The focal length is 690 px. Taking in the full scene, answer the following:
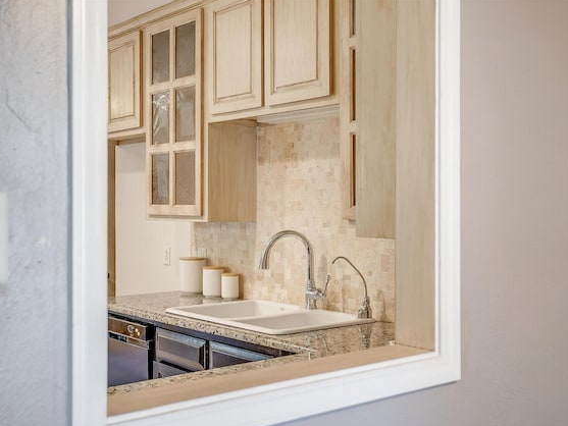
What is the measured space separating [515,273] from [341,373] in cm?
62

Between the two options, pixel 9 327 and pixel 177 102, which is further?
pixel 177 102

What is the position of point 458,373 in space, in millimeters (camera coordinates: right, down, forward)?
(380, 350, 1499)

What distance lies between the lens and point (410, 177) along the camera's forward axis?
4.88ft

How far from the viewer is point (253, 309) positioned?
3.48 metres

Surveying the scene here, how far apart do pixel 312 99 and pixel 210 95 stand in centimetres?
73

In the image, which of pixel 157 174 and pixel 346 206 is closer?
pixel 346 206

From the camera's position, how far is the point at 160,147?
3687 mm

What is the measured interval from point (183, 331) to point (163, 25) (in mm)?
1683

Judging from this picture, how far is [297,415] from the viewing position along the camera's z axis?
117cm

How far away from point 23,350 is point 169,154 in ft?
9.21

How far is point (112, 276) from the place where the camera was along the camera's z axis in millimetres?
4602

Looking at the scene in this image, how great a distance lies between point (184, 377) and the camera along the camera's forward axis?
1867 millimetres

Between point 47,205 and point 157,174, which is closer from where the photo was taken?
point 47,205

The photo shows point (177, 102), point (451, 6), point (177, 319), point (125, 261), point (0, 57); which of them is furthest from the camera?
point (125, 261)

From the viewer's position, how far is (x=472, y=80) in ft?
5.09

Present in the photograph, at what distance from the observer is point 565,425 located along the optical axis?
184cm

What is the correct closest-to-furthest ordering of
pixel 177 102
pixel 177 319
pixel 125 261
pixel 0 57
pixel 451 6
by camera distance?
1. pixel 0 57
2. pixel 451 6
3. pixel 177 319
4. pixel 177 102
5. pixel 125 261

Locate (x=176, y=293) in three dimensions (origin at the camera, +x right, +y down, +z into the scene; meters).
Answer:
(-0.60, 0.45, 3.84)

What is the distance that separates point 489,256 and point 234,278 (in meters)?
2.17

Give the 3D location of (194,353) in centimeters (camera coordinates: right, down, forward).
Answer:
(-38, 60, 291)

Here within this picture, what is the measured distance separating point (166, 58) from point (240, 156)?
2.23 feet

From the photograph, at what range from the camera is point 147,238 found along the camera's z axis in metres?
4.29
